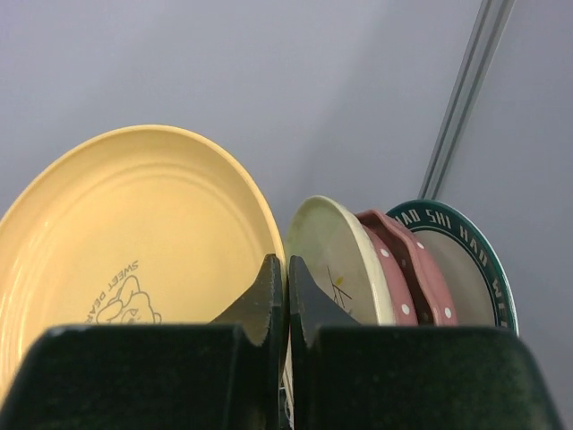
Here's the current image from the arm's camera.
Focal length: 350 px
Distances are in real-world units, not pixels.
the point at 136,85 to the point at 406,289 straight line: 42 cm
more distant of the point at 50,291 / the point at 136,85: The point at 136,85
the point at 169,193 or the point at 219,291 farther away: The point at 169,193
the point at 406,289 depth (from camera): 23 cm
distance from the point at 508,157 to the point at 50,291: 60 cm
